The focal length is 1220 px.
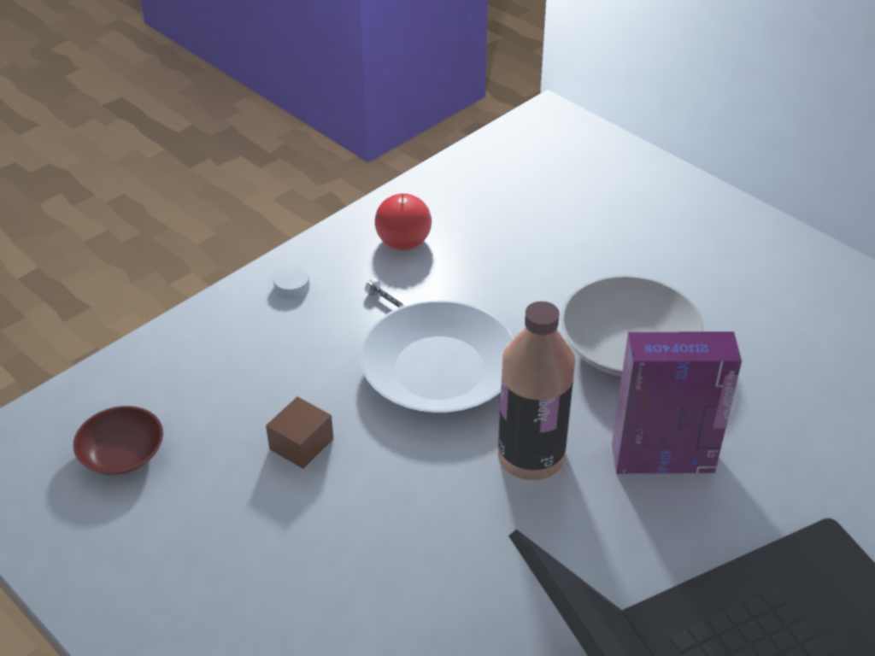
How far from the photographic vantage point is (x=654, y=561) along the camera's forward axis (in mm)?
1104

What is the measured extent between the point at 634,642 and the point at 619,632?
0.033m

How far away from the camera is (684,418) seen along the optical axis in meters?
1.122

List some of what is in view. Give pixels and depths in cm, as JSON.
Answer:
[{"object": "bottle", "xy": [536, 396], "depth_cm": 109.2}, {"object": "box", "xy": [674, 401], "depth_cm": 110.7}]

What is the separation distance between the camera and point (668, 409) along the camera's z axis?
1.114 meters

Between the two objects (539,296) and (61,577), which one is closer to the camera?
(61,577)

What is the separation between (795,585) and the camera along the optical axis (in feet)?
3.513

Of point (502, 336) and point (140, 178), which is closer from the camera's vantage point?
point (502, 336)

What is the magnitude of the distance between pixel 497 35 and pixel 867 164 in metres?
1.763

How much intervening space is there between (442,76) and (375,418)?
5.090 feet

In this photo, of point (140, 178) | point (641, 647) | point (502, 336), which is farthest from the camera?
point (140, 178)

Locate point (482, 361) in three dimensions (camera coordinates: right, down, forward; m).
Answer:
(0.047, 0.035, 1.283)

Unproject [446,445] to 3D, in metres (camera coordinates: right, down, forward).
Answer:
(0.009, 0.116, 1.204)

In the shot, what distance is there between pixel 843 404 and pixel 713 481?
17.9 cm

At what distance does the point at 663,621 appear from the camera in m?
1.045

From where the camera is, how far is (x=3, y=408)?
4.072 ft

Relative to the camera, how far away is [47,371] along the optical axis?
2165 mm

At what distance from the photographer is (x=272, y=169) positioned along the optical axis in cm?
259.9
